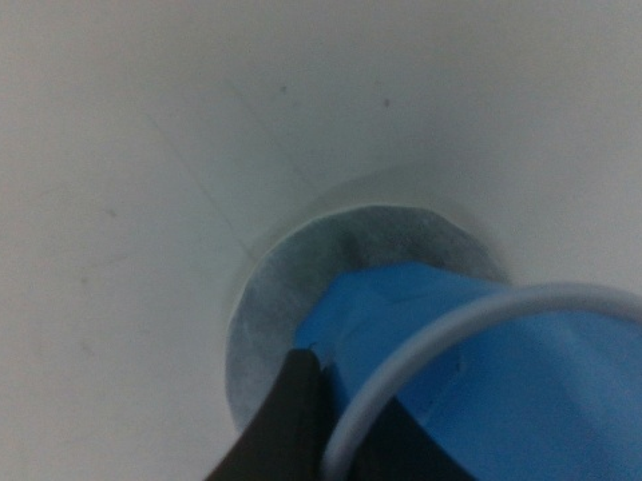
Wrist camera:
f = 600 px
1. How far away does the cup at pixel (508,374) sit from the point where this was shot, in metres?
0.174 m
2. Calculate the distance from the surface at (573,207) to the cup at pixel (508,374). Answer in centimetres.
5.5 cm
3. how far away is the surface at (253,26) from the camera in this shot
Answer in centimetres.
16.7 cm
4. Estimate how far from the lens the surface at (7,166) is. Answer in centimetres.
16.0 cm
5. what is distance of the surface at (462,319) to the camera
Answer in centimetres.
17.3 cm
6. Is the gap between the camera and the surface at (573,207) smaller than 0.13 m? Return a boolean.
false
